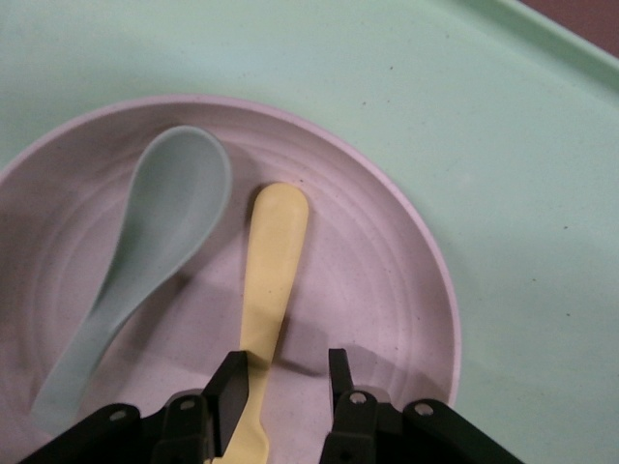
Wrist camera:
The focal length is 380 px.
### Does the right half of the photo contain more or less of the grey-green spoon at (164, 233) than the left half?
less

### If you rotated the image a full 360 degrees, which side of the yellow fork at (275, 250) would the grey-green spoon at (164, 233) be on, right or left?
left

